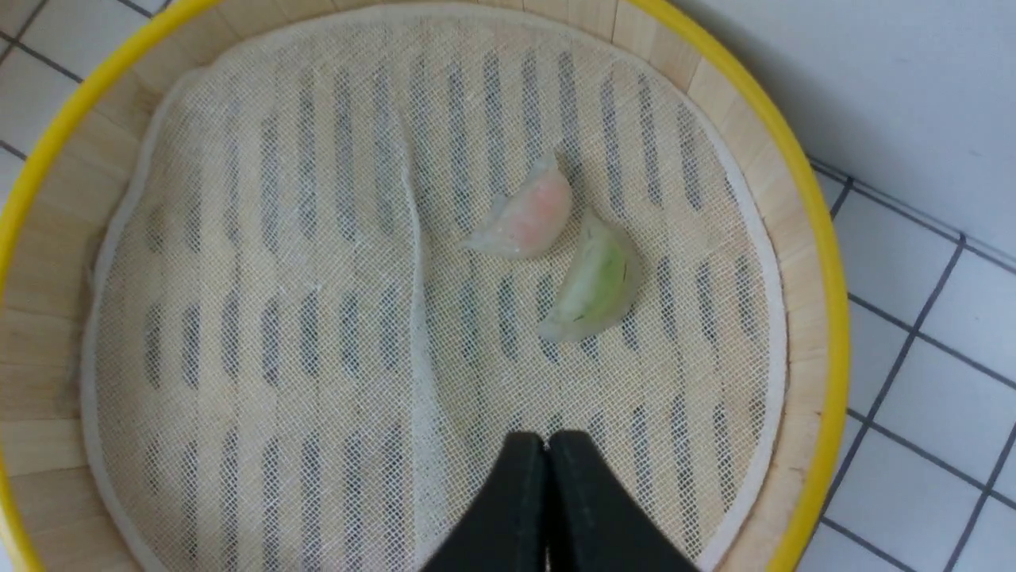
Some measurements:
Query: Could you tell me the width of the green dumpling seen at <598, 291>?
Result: 25 mm
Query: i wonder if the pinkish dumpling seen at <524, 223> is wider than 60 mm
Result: no
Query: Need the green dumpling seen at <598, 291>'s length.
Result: 42 mm
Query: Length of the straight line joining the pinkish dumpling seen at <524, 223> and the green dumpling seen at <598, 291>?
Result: 36 mm
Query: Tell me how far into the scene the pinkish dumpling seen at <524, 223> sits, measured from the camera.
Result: 254 mm
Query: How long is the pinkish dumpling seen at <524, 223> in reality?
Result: 37 mm
